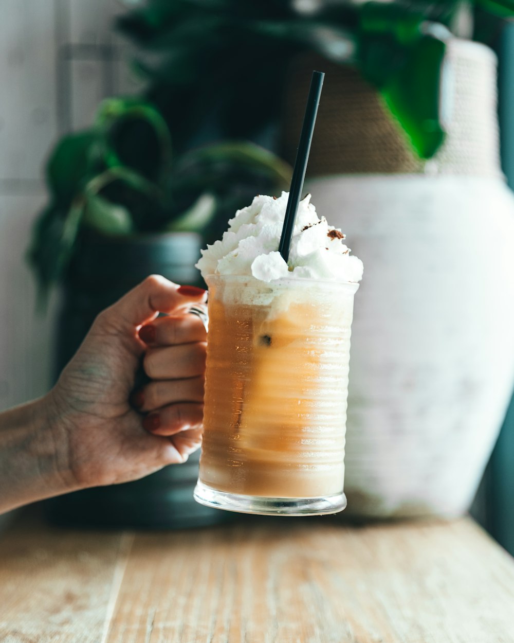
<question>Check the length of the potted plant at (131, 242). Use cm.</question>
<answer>32.3 cm.</answer>
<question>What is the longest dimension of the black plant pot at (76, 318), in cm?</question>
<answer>21.2 cm.</answer>
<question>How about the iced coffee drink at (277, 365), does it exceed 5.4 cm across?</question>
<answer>Yep.</answer>
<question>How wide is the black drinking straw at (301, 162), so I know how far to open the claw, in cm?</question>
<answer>0.6 cm.</answer>
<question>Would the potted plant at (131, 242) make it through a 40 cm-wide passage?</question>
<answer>Yep.</answer>
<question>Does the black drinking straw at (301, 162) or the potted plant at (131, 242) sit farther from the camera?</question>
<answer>The potted plant.</answer>
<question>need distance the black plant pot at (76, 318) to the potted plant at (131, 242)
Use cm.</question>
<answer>7.1 cm.</answer>
